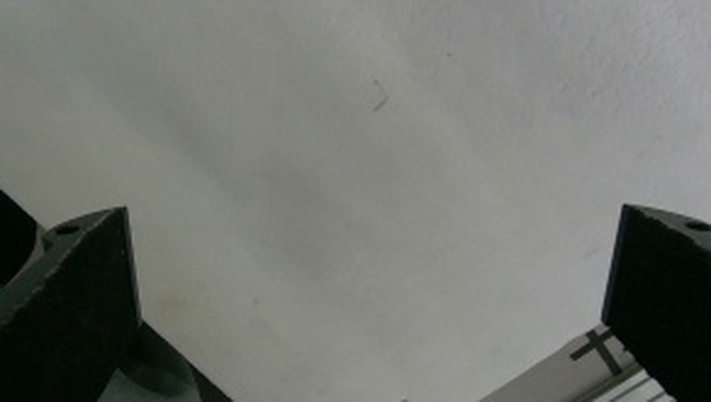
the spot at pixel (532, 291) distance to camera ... 6.7 inches
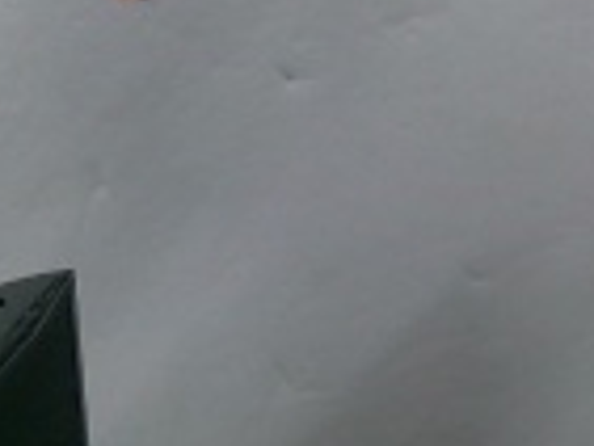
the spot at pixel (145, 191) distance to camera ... 5.7 inches
